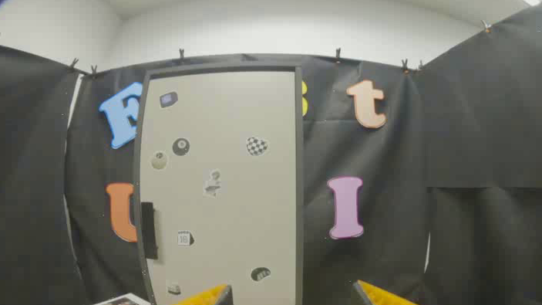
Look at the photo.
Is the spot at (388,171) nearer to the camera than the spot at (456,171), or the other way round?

the spot at (456,171)

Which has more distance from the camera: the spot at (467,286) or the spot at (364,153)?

the spot at (364,153)

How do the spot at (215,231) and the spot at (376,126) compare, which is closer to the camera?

the spot at (215,231)

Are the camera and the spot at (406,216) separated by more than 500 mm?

yes

